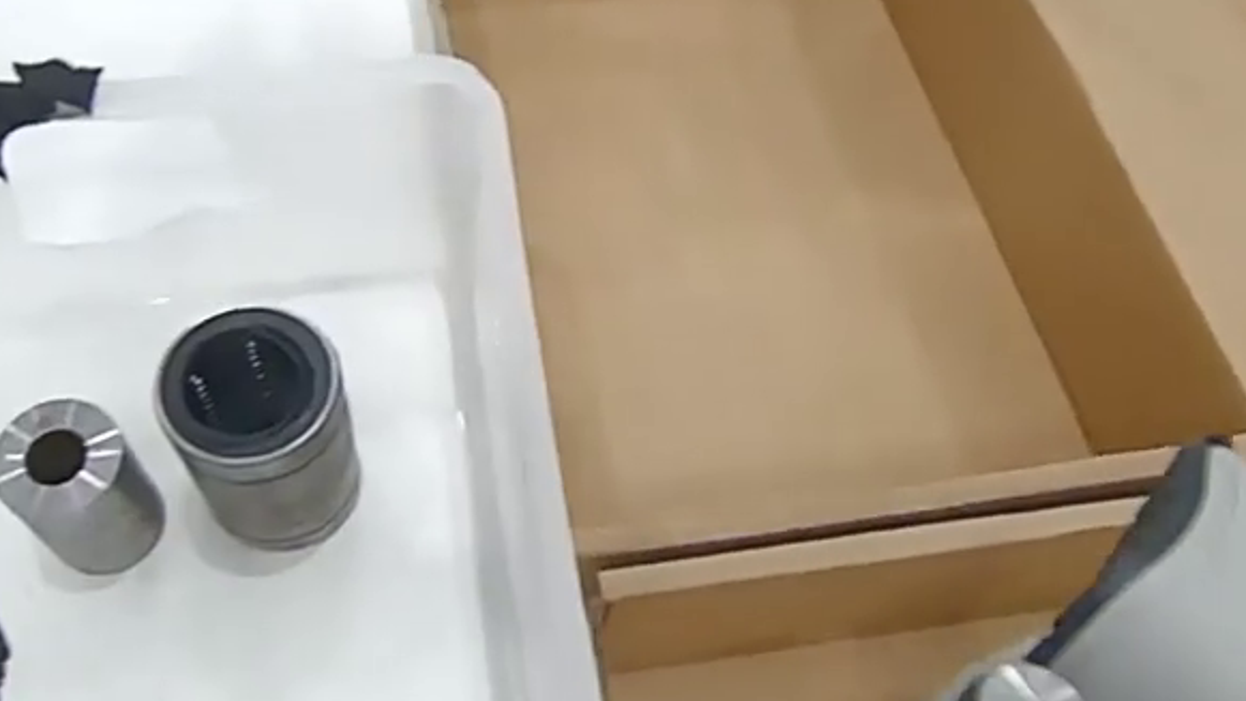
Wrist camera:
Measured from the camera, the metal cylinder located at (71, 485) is 29.1 cm away.
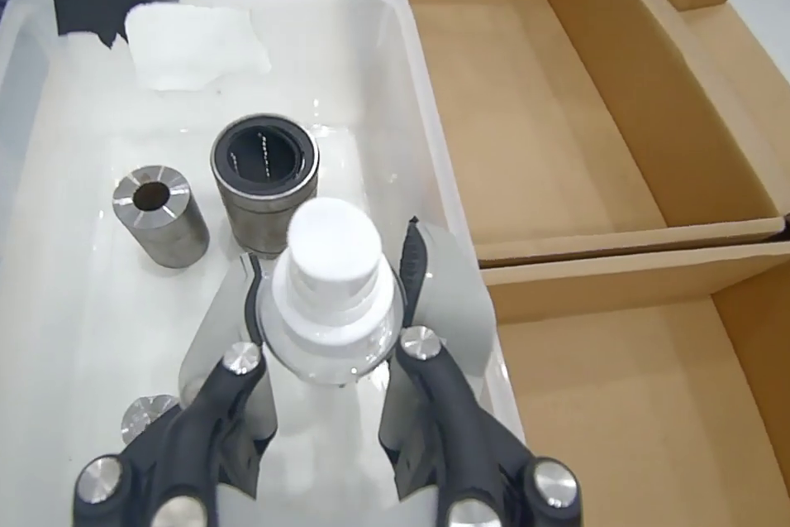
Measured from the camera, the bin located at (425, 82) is 18.1 cm away.
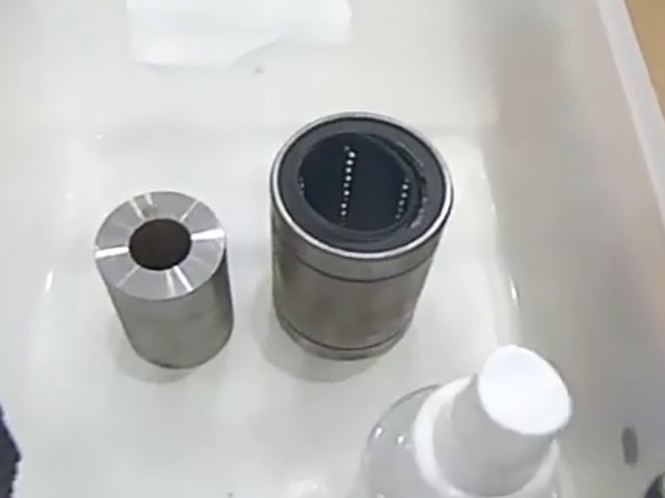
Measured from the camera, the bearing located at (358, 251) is 19.8 cm away.
